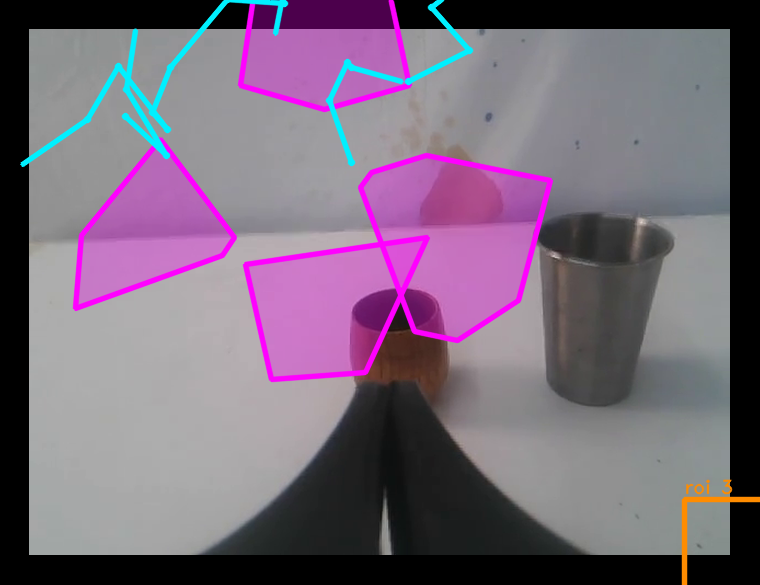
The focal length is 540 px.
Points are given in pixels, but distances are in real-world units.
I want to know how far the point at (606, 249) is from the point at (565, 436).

approximately 14.5 centimeters

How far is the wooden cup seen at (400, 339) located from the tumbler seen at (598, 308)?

approximately 13.2 centimeters

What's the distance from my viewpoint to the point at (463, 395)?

approximately 42.2 centimeters

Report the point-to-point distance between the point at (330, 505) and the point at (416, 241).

approximately 66.5 centimeters

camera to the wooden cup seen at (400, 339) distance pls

approximately 38.2 centimeters

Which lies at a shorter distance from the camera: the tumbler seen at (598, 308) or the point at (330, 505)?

the point at (330, 505)

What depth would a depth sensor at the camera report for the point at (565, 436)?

approximately 37.2 centimeters

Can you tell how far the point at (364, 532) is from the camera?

approximately 6.5 centimeters

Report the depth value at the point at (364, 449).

approximately 8.6 centimeters

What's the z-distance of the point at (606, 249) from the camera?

approximately 41.7 centimeters

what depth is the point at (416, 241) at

approximately 72.9 centimeters

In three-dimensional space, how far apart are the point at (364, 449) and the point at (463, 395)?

approximately 35.0 centimeters

